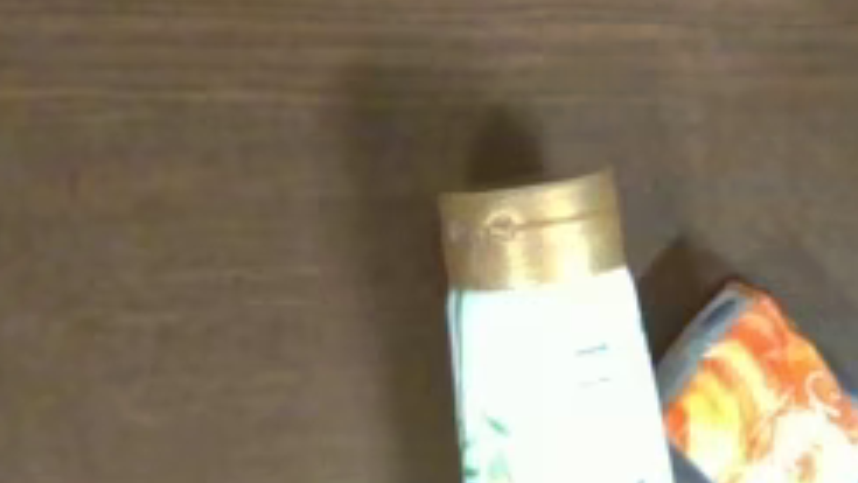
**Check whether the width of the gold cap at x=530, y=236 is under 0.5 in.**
no

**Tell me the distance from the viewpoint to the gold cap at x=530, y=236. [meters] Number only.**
0.288

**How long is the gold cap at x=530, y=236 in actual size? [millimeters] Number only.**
44

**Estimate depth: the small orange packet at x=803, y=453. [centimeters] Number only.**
32.4

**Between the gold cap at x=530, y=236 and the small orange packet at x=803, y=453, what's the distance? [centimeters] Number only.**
10.6

